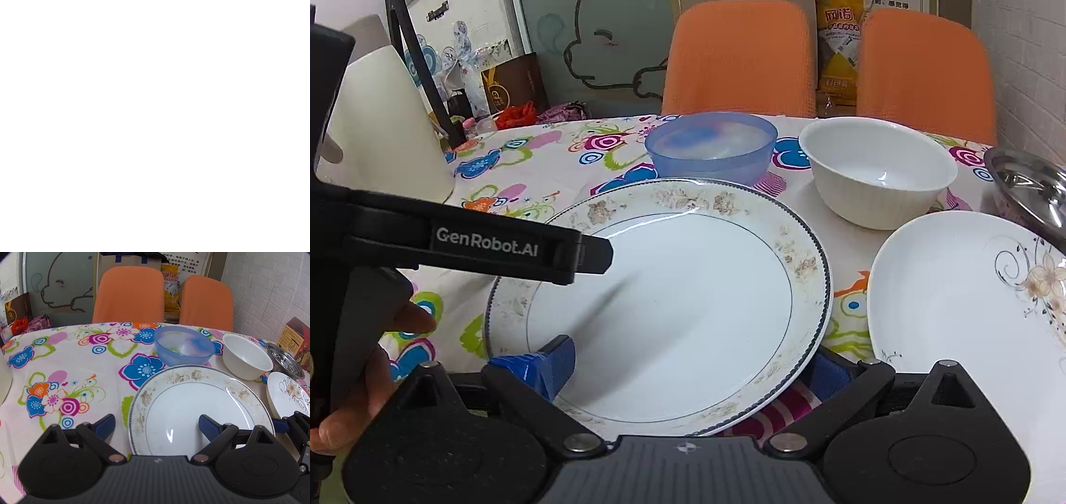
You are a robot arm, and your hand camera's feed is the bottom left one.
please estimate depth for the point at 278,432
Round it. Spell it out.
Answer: Thirteen centimetres
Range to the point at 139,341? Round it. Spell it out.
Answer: Twenty-eight centimetres
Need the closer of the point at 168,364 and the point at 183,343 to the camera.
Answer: The point at 168,364
